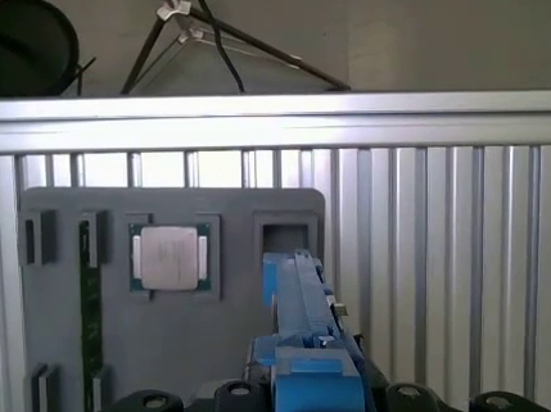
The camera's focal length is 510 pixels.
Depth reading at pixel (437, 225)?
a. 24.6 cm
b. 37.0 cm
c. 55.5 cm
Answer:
b.
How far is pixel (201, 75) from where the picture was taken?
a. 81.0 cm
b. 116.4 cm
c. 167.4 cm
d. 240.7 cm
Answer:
b.
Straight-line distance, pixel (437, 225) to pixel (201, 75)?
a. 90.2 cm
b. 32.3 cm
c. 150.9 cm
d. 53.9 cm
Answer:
a.
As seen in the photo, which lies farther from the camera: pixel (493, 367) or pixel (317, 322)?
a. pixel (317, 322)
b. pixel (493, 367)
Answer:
b.
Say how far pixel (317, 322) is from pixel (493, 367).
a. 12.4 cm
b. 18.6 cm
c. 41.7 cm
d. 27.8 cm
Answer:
d.
